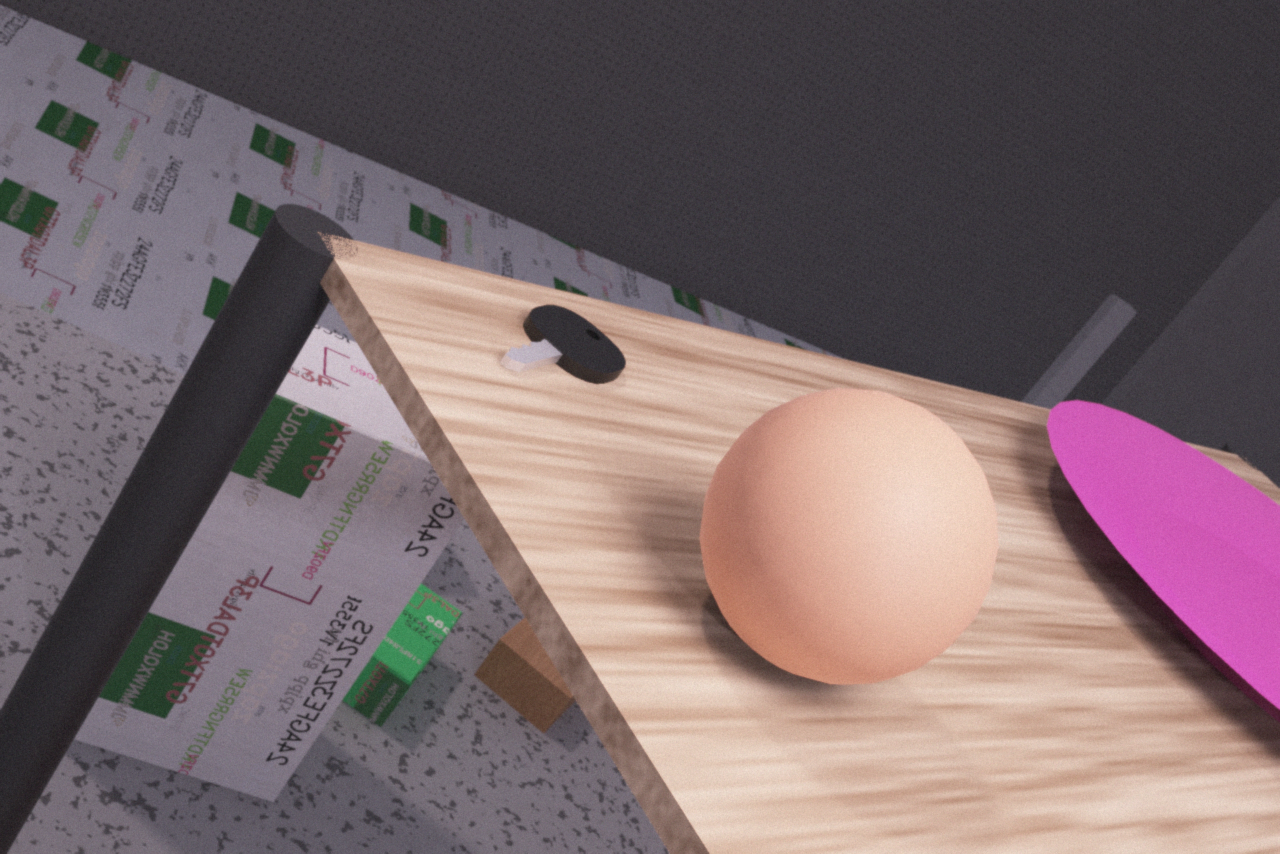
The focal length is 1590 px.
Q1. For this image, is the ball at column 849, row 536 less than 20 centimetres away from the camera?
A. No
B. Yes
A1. A. No

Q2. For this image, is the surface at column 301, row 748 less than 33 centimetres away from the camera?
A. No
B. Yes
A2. A. No

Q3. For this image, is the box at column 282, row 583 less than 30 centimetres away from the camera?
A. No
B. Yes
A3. A. No

